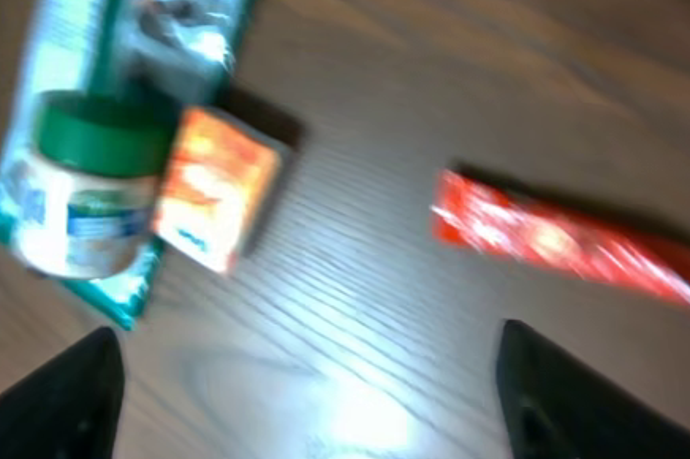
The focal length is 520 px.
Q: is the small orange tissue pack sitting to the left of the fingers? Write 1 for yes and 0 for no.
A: 1
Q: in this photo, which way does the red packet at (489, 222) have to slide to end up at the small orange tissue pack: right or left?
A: left
